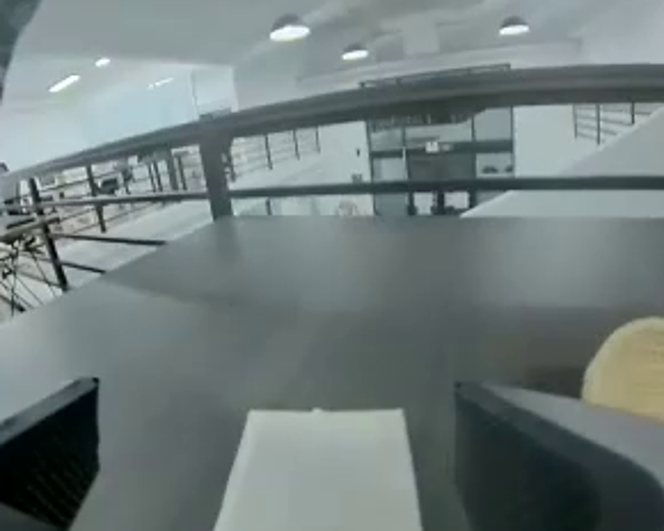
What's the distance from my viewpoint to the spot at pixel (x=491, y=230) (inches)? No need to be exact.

Looks like 25 inches.

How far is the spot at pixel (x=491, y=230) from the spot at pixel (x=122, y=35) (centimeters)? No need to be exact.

roughly 498 centimeters

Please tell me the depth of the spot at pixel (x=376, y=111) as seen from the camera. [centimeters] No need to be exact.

About 78 centimeters.

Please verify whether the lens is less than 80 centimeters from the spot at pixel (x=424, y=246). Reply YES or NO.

YES

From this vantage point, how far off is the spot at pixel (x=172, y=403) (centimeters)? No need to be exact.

Maybe 29 centimeters.

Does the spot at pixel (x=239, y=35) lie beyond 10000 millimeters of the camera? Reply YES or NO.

NO

